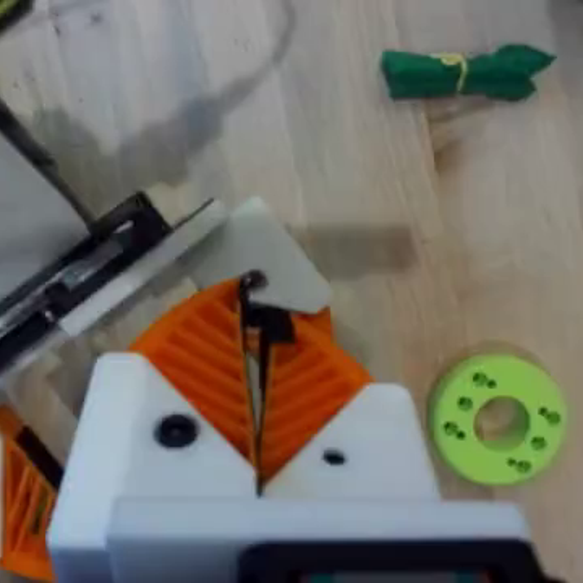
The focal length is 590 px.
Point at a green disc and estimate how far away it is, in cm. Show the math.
Pixel: (501, 460)
Endpoints: (428, 420), (565, 420)
Apparent size = 565 − 428 = 137 px
Physical size ≈ 9.2 cm
Distance = focal length × physical size / apparent size = 590 × 9.2 / 137 = 39.6 cm
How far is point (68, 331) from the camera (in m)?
0.209
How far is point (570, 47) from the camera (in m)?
0.391
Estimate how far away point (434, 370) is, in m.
0.410
